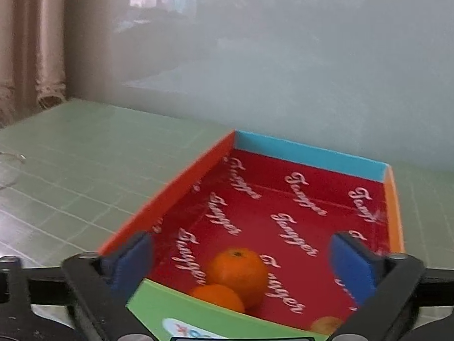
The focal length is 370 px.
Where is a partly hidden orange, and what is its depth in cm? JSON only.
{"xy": [238, 269], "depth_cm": 21.5}
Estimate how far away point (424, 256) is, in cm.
29.7
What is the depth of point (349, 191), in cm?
35.9
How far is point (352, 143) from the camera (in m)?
0.54
